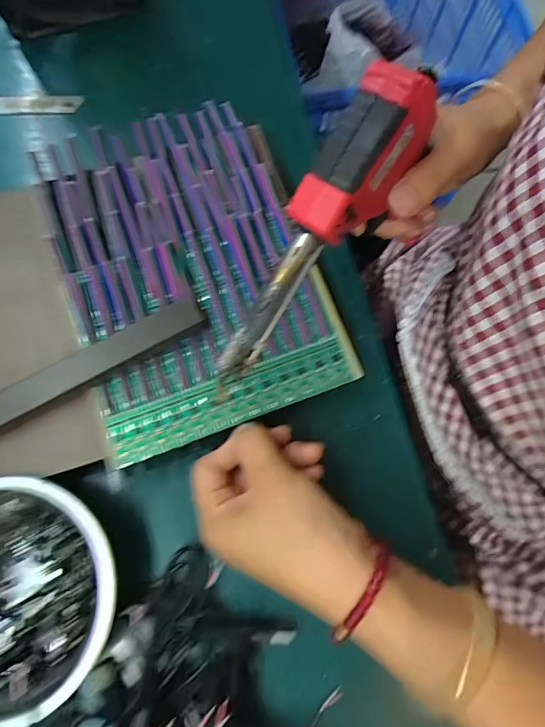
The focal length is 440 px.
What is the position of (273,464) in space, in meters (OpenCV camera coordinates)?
(0.000, 0.054, 0.236)

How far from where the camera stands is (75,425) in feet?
0.902

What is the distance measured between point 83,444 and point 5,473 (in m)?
0.047

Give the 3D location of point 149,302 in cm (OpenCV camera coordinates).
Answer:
(-8.2, -4.0, 29.3)

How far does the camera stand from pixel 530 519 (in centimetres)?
33.4

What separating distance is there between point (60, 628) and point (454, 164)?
34.7cm

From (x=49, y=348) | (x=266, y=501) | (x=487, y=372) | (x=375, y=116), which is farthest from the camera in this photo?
(x=49, y=348)

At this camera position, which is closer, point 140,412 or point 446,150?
point 446,150

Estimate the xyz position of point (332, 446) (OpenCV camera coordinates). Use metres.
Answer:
(0.041, 0.056, 0.300)

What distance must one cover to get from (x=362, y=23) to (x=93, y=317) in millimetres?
1346

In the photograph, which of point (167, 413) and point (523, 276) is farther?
point (167, 413)

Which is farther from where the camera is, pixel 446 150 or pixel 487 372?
pixel 487 372

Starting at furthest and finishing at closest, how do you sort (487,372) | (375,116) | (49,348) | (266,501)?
(49,348) > (487,372) > (266,501) > (375,116)

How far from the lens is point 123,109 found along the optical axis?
0.385 m

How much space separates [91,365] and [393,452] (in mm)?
205

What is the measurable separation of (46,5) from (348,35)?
714mm

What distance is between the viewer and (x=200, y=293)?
29.6 centimetres

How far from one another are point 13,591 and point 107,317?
0.598 ft

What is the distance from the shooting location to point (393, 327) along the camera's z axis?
0.436 m

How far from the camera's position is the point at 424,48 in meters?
1.076

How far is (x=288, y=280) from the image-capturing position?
229 millimetres

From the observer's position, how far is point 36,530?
28.0 cm

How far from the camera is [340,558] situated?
0.685 feet
